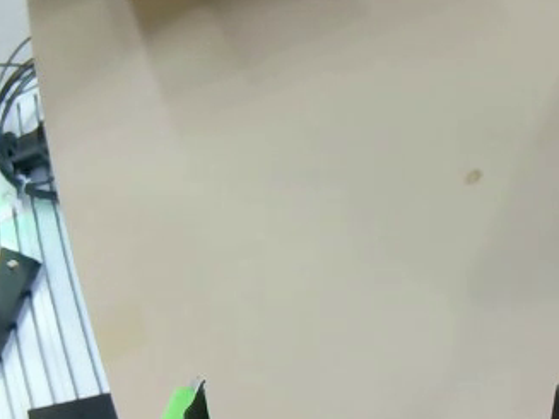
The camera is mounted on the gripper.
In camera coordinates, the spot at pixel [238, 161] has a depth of 56.6 cm.
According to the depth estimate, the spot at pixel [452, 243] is 49.3 cm from the camera.
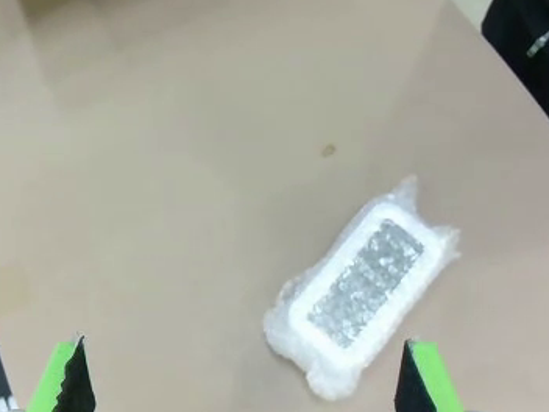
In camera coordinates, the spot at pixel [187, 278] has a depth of 48.7 cm.
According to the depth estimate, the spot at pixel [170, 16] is 60.8 cm from the camera.
